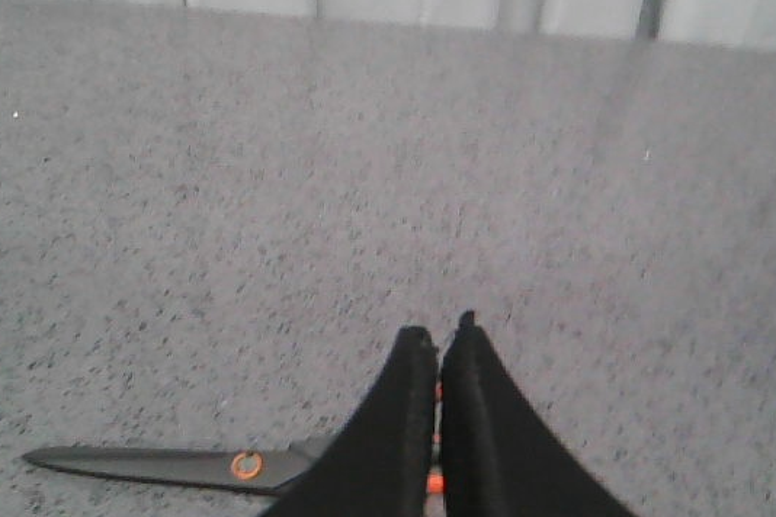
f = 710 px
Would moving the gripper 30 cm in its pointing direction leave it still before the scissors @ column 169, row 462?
No

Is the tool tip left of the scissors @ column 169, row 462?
No

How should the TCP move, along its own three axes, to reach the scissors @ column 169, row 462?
Left: 9.9 cm, then down: 12.0 cm, then forward: 11.5 cm

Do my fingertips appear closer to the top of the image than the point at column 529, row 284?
No

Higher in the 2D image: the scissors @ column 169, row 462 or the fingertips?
The fingertips

